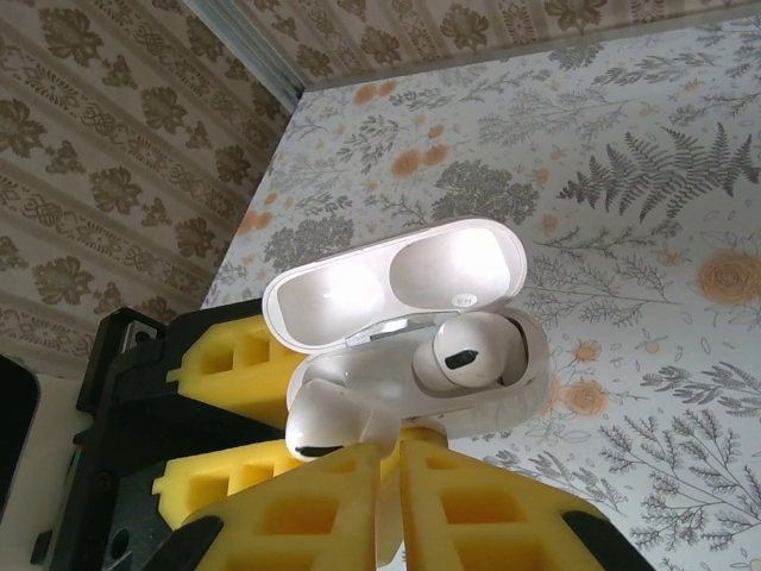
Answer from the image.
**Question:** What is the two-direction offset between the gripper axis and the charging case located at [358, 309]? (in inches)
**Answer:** Left by 0.3 in, then up by 0.8 in.

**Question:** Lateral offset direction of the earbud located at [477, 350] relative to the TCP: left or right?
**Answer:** Right.

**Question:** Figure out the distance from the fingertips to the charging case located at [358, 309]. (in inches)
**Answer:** 1.3 in.

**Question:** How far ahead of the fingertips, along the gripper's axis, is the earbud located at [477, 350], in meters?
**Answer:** 0.011 m.

